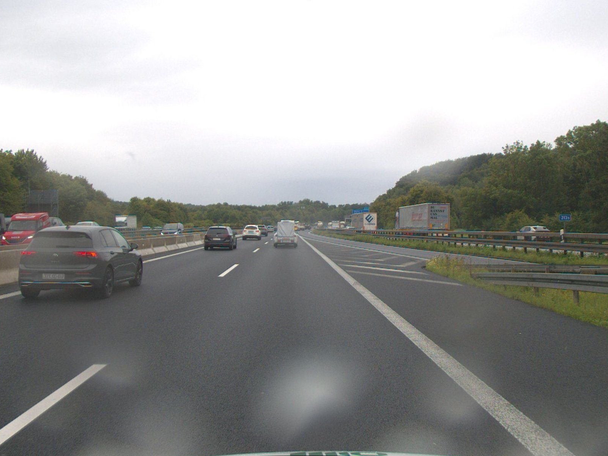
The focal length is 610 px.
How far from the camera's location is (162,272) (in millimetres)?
19825

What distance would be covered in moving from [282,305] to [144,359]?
495 cm

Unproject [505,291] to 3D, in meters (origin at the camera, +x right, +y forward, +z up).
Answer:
(4.95, 15.10, -1.49)

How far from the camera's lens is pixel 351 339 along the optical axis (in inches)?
333

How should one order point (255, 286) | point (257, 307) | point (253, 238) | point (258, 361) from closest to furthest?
point (258, 361) → point (257, 307) → point (255, 286) → point (253, 238)

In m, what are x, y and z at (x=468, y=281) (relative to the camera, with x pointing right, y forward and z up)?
(4.84, 18.05, -1.51)

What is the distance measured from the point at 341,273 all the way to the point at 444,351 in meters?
12.7

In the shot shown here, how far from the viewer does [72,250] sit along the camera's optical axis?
37.4 ft

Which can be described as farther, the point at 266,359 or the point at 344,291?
the point at 344,291

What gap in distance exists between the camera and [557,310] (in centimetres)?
1212

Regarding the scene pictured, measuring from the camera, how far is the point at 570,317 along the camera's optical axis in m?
10.6

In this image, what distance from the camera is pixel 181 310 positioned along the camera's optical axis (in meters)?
11.0

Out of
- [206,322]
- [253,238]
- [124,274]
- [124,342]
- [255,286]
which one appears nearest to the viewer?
[124,342]

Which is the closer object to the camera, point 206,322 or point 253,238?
point 206,322

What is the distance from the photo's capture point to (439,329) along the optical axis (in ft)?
31.1

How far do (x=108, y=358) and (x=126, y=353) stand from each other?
0.43 meters

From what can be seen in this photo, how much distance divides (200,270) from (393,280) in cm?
681

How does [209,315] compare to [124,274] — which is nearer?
[209,315]

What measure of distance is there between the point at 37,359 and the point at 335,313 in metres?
5.29

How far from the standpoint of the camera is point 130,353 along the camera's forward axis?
7.37 meters

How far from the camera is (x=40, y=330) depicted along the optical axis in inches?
351

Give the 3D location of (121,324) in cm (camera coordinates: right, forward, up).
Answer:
(-279, 941, -141)

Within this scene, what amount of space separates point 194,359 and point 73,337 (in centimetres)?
244
